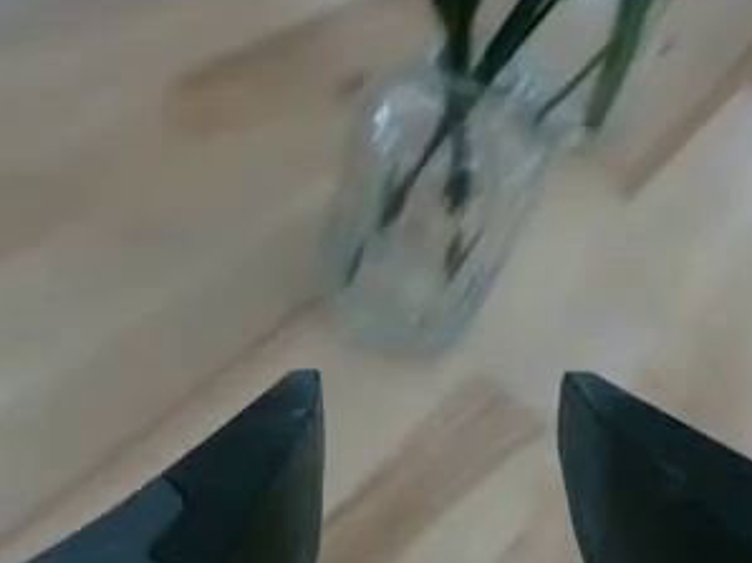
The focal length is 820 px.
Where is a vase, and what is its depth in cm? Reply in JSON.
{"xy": [450, 145], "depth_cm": 22.6}
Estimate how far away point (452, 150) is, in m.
0.226
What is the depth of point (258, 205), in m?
0.306
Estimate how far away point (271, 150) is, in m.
0.328
